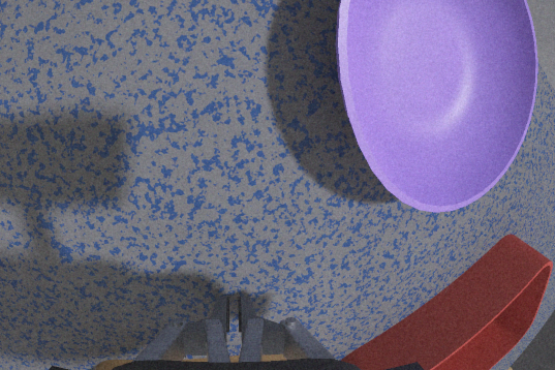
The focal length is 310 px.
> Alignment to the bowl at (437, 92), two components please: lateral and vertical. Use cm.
right: 10.1 / up: 11.0
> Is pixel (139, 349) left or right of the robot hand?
left
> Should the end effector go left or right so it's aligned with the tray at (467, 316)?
right
